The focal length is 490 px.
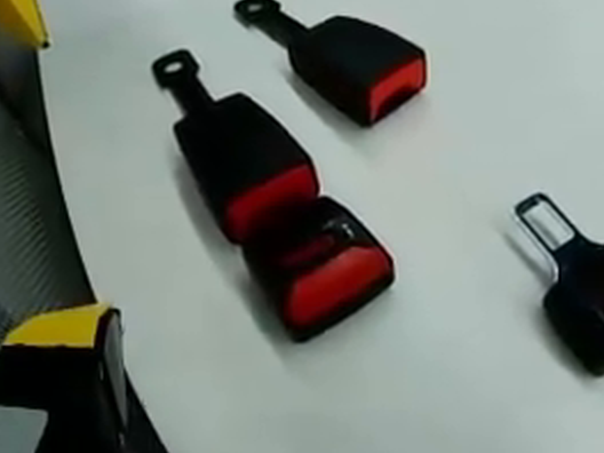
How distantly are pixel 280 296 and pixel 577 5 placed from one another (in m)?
0.339

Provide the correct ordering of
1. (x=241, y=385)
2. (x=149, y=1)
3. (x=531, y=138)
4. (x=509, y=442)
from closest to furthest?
1. (x=509, y=442)
2. (x=241, y=385)
3. (x=531, y=138)
4. (x=149, y=1)

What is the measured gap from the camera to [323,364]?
0.197 metres

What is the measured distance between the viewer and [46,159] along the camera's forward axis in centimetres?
28.0

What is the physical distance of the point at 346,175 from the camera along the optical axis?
250 millimetres

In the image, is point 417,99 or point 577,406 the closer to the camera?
point 577,406

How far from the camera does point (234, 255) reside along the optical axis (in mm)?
230

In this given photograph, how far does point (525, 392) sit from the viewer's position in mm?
178

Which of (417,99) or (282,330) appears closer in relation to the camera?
(282,330)

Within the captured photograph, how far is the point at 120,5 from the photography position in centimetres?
36.7

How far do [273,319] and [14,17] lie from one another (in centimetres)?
18.9

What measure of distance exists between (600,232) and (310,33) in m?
0.201

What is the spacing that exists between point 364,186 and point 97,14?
28.5cm

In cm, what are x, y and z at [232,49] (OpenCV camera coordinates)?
(-5.0, -12.0, 31.7)

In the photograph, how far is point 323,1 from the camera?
0.341 m

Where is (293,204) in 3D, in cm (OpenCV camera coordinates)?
(-0.4, -1.0, 21.8)

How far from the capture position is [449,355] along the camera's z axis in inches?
7.57

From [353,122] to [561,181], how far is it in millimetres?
121

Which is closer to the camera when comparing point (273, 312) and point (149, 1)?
point (273, 312)

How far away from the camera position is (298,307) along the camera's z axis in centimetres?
18.7

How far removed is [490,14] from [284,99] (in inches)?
6.92

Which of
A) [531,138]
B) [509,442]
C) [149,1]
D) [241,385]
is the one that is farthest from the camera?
[149,1]

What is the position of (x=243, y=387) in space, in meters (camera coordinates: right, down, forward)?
(-0.025, 0.068, 0.195)
